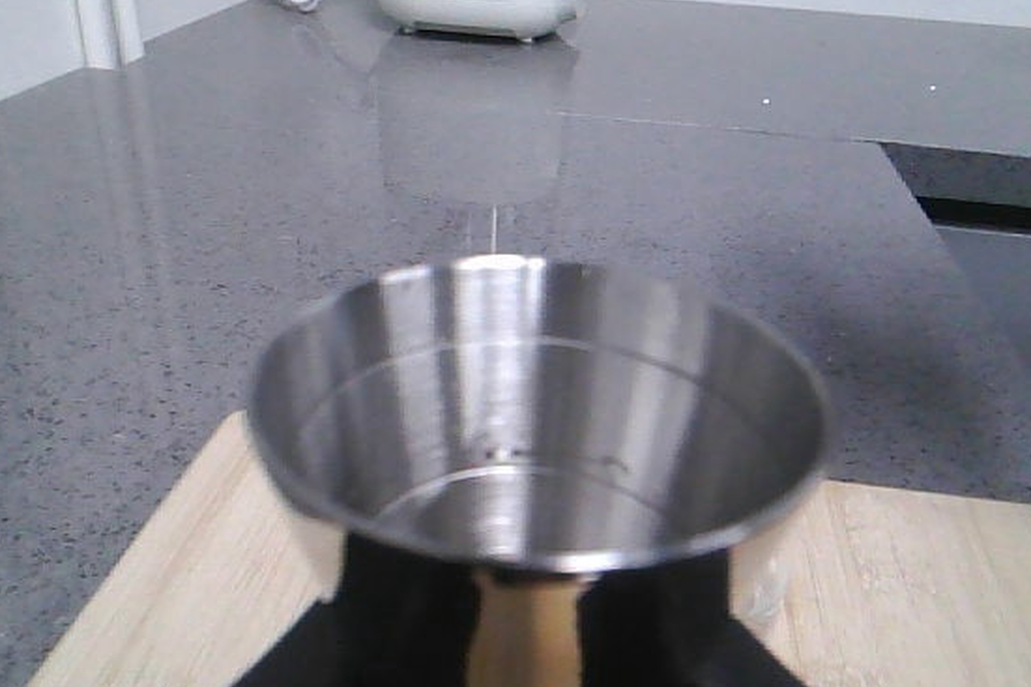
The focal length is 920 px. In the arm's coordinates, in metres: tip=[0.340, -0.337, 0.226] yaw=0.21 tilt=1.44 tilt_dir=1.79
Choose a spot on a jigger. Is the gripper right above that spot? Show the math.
Jigger: pixel (564, 457)
Where the gripper would land: (514, 593)
Offset right in the picture ≈ 0.005 m
Offset up in the picture ≈ -0.007 m (measured in the arm's xy plane; from this camera angle, the point appears above the landing spot)
Picture right, in the arm's axes = (cos(yaw), sin(yaw)) = (cos(0.21), sin(0.21)) = (0.978, 0.208)
Picture up, in the arm's axes = (-sin(yaw), cos(yaw)) = (-0.208, 0.978)
Move = offset right · picture right + offset up · picture up = 0.005 · (0.978, 0.208) + (-0.007) · (-0.208, 0.978) = (0.006, -0.006) m
Target = tip + move = (0.340, -0.337) + (0.006, -0.006) = (0.346, -0.343) m
Distance to move = √(0.006² + (-0.006)²) = 0.008 m
Lined up (within 0.02 m)? 0.008 < 0.02, so yes
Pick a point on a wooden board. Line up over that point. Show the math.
Wooden board: pixel (951, 620)
Where the gripper would land: (514, 593)
Offset right in the picture ≈ 0.118 m
Offset up in the picture ≈ 0.093 m (measured in the arm's xy plane; from this camera angle, the point appears below the landing spot)
Picture right, in the arm's axes = (cos(yaw), sin(yaw)) = (cos(0.21), sin(0.21)) = (0.978, 0.208)
Picture up, in the arm's axes = (-sin(yaw), cos(yaw)) = (-0.208, 0.978)
Move = offset right · picture right + offset up · picture up = 0.118 · (0.978, 0.208) + 0.093 · (-0.208, 0.978) = (0.096, 0.115) m
Target = tip + move = (0.340, -0.337) + (0.096, 0.115) = (0.436, -0.222) m
Distance to move = √(0.096² + 0.115²) = 0.150 m
Lined up before moving (within 0.02 m)? 0.150 ≥ 0.02, so no
